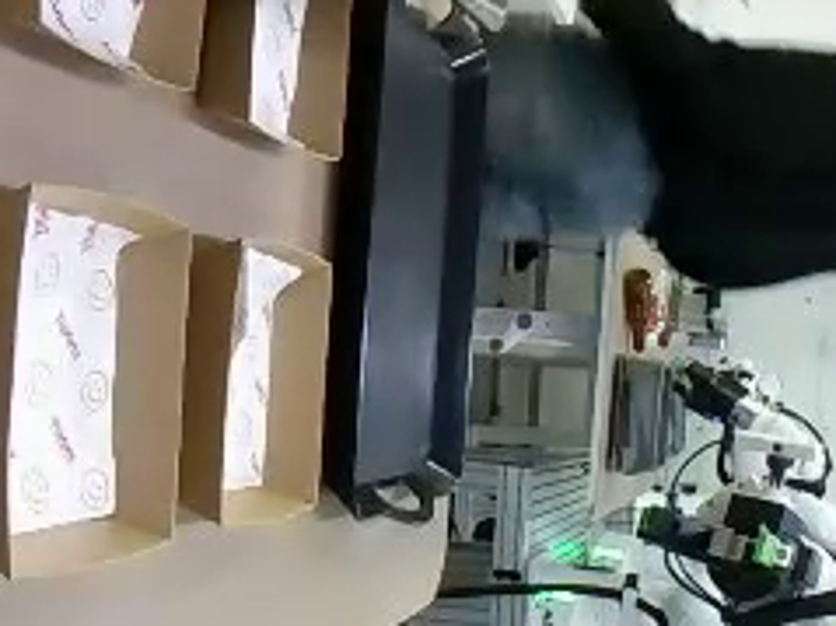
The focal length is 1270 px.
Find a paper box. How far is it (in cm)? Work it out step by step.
Location: (281, 372)
Edge pixels: (246, 524), (264, 241)
Apparent span = sqrt((264 - 246)**2 + (524 - 241)**2) = 284 px
Real span ~ 15.4 cm
Distance from the camera = focal length * real span / apparent span = 1270 * 15.4 / 284 = 68.9 cm
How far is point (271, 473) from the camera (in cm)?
73.6
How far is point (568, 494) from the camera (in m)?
2.727
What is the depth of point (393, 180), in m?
0.897
